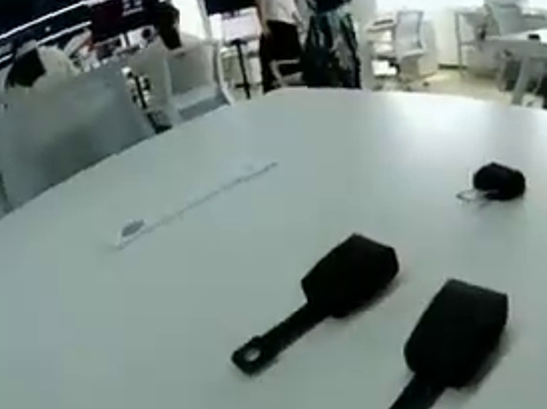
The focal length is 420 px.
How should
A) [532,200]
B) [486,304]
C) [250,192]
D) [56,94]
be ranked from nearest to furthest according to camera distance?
1. [486,304]
2. [532,200]
3. [250,192]
4. [56,94]

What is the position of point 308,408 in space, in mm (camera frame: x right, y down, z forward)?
(19, 128, 246)

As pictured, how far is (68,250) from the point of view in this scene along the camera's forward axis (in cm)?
56.8

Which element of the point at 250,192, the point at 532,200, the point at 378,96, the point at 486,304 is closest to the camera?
the point at 486,304

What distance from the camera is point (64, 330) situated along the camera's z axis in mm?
399

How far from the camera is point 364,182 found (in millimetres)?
496

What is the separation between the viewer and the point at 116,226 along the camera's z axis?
1.919 feet

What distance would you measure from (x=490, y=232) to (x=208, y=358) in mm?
267

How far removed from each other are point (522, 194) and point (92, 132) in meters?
1.06

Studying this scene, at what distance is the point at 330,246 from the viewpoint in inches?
15.62

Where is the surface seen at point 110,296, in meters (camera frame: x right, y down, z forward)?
(-0.179, 0.093, 0.428)

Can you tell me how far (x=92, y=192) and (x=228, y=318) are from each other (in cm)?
53.7

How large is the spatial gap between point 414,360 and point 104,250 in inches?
16.86

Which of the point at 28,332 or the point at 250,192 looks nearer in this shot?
the point at 28,332

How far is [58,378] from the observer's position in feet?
1.10

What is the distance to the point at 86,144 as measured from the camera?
108.6 cm

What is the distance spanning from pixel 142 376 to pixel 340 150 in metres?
0.41

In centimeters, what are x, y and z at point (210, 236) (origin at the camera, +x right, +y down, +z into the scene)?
(-7.2, 3.5, 48.0)

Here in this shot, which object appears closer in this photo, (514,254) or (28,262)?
(514,254)

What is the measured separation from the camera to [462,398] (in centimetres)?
21.6

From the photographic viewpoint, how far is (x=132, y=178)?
757mm

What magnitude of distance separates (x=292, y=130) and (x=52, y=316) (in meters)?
0.49

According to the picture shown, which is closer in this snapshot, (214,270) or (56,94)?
(214,270)
